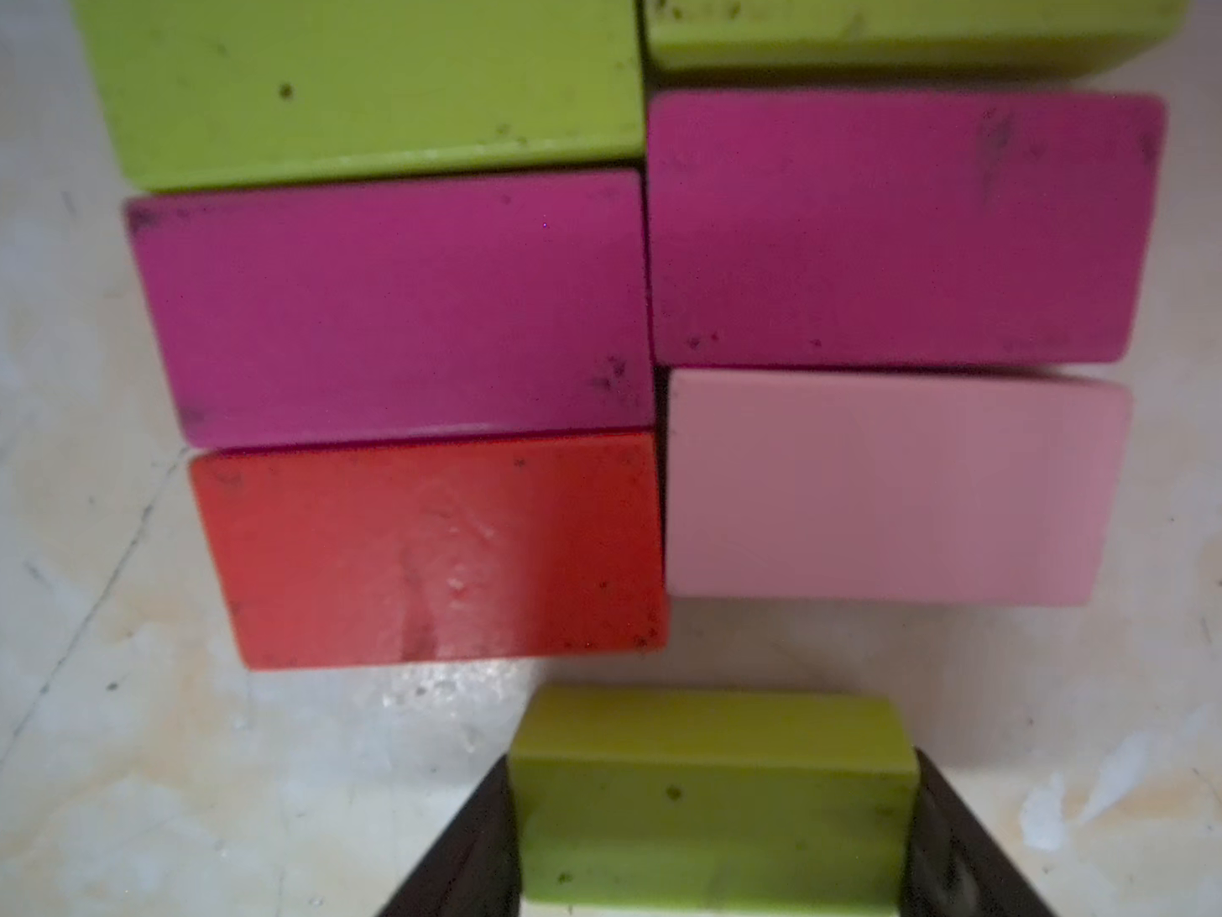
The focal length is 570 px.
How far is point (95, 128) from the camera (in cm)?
7.7
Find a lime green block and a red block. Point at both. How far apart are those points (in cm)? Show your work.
Lime green block: pixel (709, 804), depth ≈ 8.5 cm
Red block: pixel (430, 552), depth ≈ 7.7 cm
Gap in the image plane ≈ 5.3 cm
Depth gap = 8.5 - 7.7 = 0.8 cm
Total distance = √(gap in the image plane² + depth gap²) = √(5.3² + 0.8²) = 5.4 cm
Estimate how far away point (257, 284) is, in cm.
6.8
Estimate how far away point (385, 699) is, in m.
0.099
